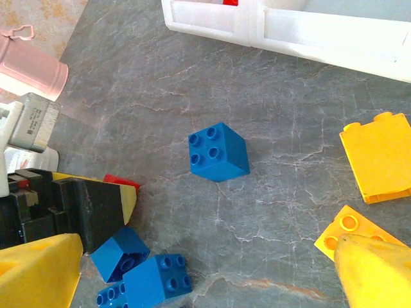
how much do we shift the wrist sideways to center the fingers on the single blue lego at column 217, row 153
I need it in cm. right 0.6 centimetres
Looking at this photo, what's the depth of the single blue lego at column 217, row 153? I need it in cm. 17.3 centimetres
